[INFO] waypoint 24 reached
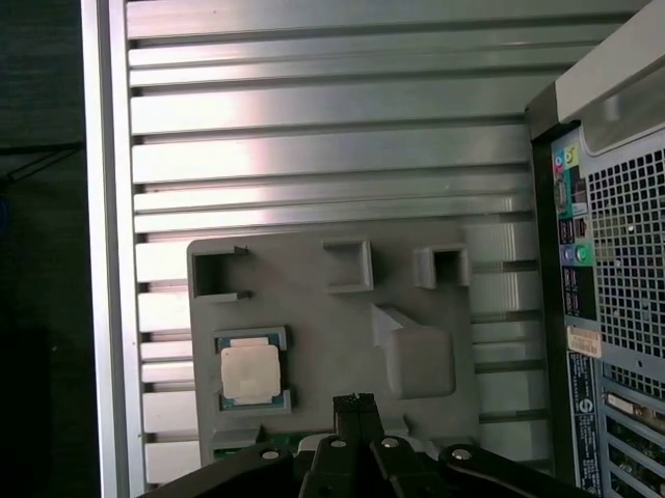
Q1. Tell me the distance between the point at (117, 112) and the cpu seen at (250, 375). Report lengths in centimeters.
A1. 23.6 cm

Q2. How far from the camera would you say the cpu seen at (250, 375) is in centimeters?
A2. 30.4 cm

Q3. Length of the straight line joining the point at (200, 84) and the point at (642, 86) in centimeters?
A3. 30.4 cm

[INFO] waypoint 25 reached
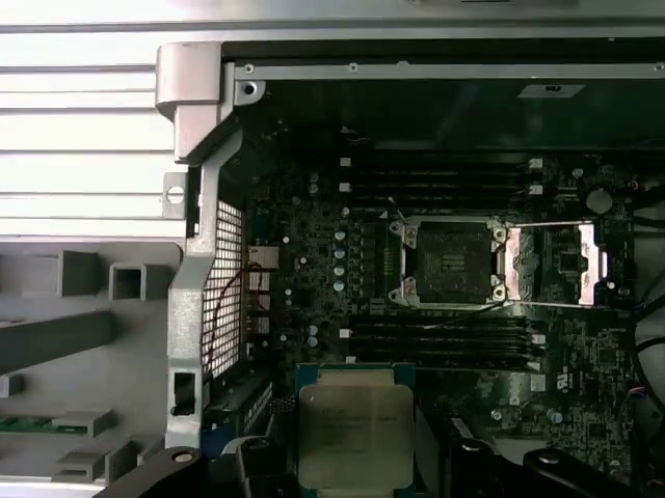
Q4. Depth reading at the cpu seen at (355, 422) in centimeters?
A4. 15.0 cm

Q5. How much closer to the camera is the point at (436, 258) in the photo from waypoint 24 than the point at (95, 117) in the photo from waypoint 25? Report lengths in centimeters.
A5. 6.7 cm

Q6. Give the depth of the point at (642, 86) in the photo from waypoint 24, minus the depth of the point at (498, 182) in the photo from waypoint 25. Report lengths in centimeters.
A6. -10.0 cm

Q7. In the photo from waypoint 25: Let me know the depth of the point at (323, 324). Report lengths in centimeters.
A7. 33.5 cm

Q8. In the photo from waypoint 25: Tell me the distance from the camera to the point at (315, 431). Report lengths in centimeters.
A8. 15.0 cm

